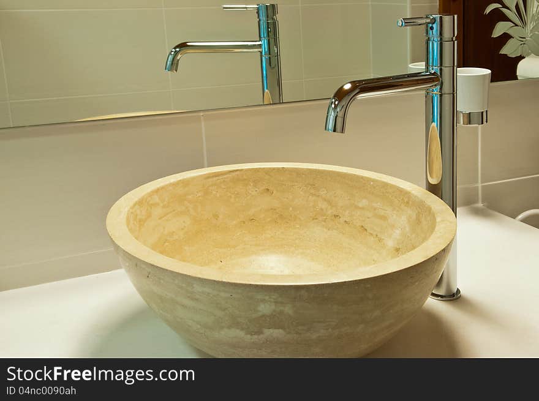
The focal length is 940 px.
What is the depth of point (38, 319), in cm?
126.3
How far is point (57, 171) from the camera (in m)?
1.36
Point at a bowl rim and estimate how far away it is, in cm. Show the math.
Location: (239, 277)
Opposite edges: (106, 228), (454, 233)
Apparent size = sqrt((454 - 106)^2 + (233 - 228)^2) = 348 px
Actual size: about 39.2 cm
Distance = focal length * actual size / apparent size = 940 * 39.2 / 348 = 105.9 cm
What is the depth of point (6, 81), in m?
1.32
